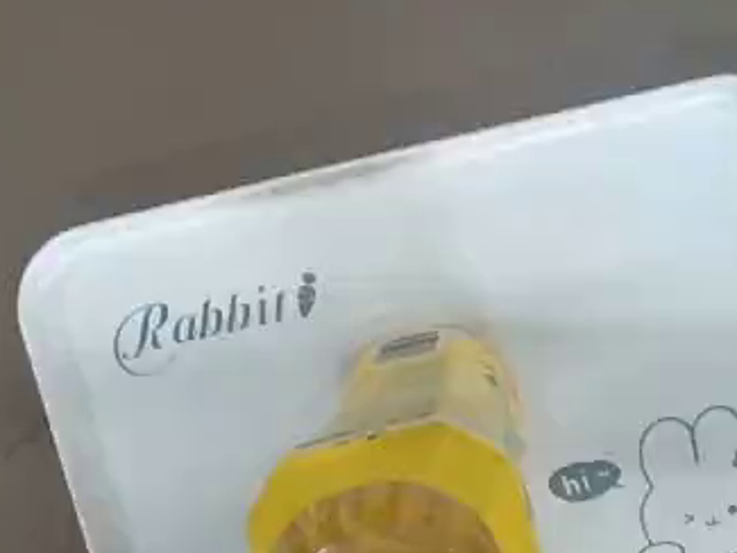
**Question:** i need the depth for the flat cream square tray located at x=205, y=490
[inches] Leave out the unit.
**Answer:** 14.0

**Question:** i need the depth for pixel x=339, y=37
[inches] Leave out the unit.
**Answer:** 13.3

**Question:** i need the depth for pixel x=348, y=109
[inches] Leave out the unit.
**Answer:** 13.4

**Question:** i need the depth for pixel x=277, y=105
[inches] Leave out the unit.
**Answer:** 13.5

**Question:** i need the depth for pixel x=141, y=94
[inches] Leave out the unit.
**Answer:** 13.7

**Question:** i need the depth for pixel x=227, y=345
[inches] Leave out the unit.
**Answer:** 13.8

